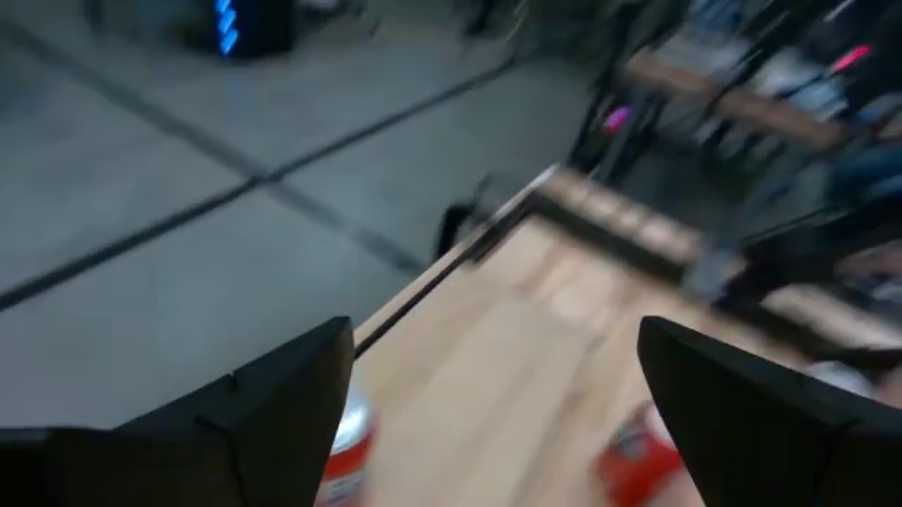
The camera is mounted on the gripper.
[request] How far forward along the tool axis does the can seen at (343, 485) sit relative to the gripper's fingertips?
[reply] about 15.2 centimeters
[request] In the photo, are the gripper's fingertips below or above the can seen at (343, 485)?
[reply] above
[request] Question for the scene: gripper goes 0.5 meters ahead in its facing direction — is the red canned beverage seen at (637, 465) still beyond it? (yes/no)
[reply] no
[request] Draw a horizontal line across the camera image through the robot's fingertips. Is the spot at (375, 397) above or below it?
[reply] below
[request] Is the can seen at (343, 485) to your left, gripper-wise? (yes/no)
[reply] yes
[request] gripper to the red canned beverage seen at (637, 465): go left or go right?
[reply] right
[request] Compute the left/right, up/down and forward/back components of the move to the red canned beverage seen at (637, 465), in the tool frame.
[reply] right 14.9 centimeters / down 25.1 centimeters / forward 21.5 centimeters
